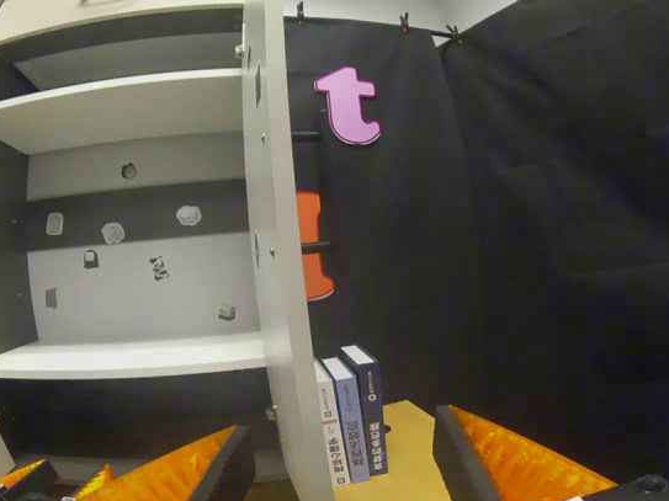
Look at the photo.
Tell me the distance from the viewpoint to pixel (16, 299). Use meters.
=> The depth is 0.578 meters.
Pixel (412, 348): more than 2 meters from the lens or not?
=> Nope
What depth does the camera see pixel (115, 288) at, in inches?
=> About 27.7 inches from the camera.
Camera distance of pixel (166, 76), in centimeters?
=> It's about 50.5 centimeters away.
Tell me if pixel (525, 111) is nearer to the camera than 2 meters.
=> Yep
